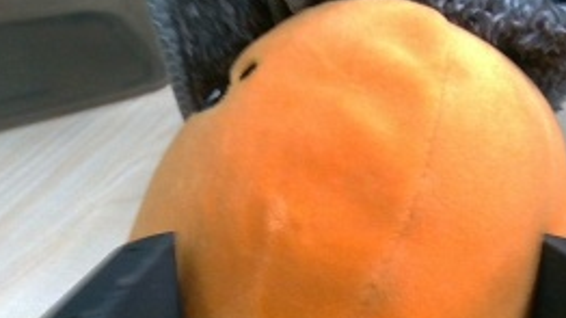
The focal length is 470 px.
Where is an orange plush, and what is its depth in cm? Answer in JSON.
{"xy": [361, 239], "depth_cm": 7.4}
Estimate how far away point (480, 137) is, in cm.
7.9
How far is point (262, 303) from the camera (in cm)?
7.7
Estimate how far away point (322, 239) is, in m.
0.075
